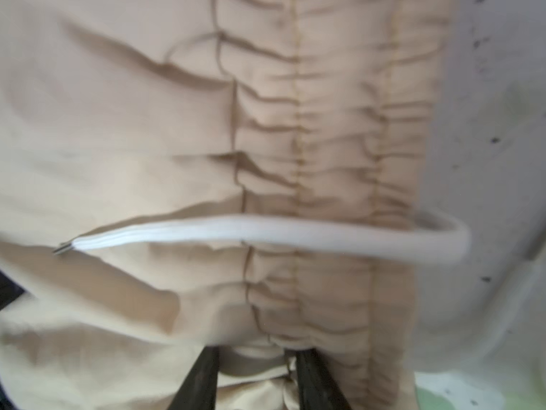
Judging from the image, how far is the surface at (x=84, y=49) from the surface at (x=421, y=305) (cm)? 13 cm
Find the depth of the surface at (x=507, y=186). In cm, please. The surface at (x=507, y=186) sits about 8 cm away.
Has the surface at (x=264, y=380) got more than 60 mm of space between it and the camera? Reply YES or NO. YES
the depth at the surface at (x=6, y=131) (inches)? Depth: 3 in.
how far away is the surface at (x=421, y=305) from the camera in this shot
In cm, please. It's 9 cm away.
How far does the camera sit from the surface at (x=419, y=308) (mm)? It's 93 mm away.
